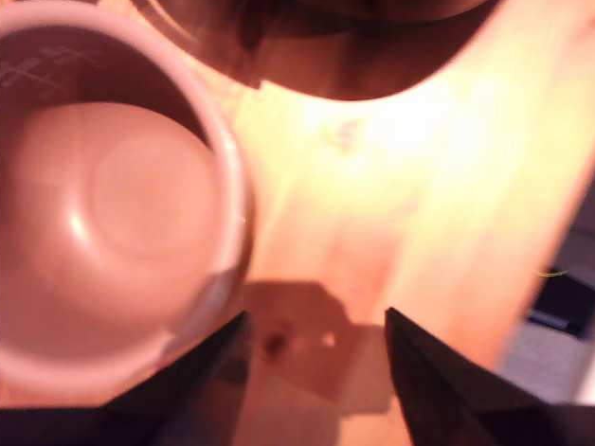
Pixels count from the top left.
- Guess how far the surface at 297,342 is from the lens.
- 12 inches
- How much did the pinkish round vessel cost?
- I can't tell its price from the photo.
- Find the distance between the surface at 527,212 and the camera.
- 11 inches
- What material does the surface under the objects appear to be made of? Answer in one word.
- Wood
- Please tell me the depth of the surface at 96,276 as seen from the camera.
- 11 inches
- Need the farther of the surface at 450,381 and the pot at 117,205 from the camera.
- the pot at 117,205
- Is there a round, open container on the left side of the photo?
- Yes, there is.
